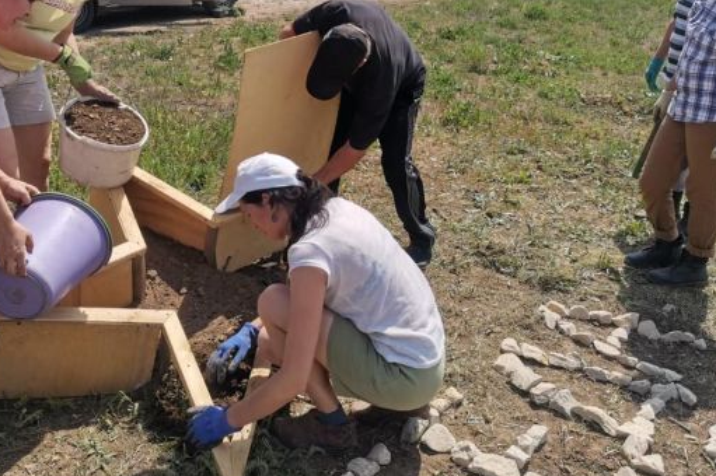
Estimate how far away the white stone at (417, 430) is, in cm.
278.3
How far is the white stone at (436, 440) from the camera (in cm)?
277.9
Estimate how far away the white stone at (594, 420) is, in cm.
293.8
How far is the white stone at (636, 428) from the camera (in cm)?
291.6
